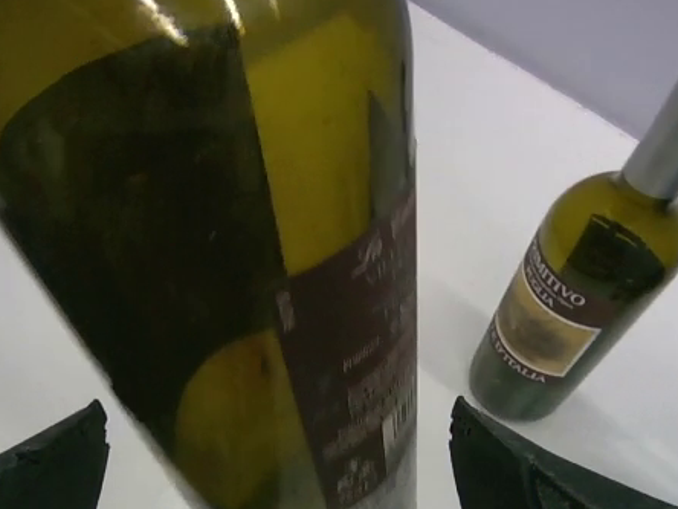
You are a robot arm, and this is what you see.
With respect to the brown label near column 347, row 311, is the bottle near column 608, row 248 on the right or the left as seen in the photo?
right
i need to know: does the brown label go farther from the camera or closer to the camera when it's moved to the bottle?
farther
